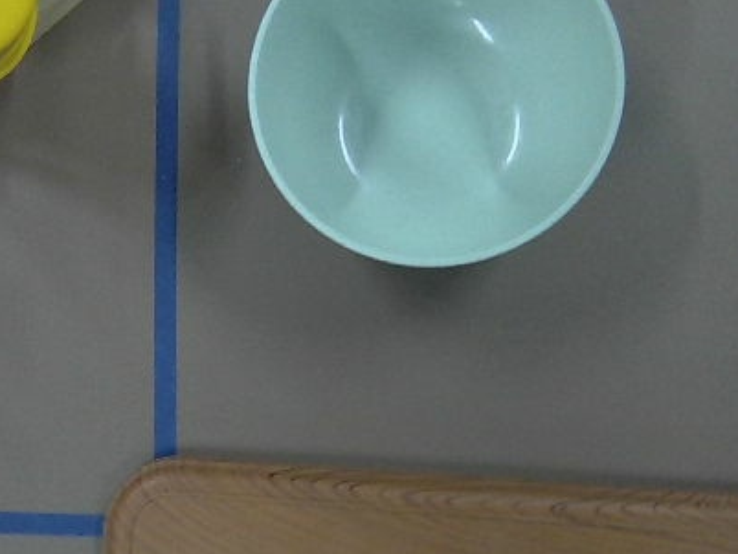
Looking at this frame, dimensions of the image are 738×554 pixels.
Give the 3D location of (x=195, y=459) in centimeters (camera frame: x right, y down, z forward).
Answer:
(-7.3, 7.7, 34.9)

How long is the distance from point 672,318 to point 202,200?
0.674 ft

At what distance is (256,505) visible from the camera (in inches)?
13.54

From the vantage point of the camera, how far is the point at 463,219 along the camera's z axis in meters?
0.353

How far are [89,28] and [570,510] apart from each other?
0.290 metres

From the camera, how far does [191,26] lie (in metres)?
0.376

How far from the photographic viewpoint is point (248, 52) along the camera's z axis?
14.78 inches

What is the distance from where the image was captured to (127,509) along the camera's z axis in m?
0.351

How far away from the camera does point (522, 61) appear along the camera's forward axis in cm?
36.1

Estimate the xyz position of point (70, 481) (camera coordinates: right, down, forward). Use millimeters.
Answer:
(-129, 89, 356)

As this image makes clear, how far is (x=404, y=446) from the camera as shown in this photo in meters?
0.356

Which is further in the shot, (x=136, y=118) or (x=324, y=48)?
(x=136, y=118)

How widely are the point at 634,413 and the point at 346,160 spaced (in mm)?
158

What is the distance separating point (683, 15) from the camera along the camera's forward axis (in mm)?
386

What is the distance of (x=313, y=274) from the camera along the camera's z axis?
0.368 meters

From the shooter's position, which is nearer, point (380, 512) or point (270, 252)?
point (380, 512)

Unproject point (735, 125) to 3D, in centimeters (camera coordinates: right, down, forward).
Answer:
(15.4, -6.3, 38.3)

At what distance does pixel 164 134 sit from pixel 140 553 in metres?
0.180

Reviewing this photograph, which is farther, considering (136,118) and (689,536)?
(136,118)

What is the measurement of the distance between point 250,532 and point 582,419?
14.5cm
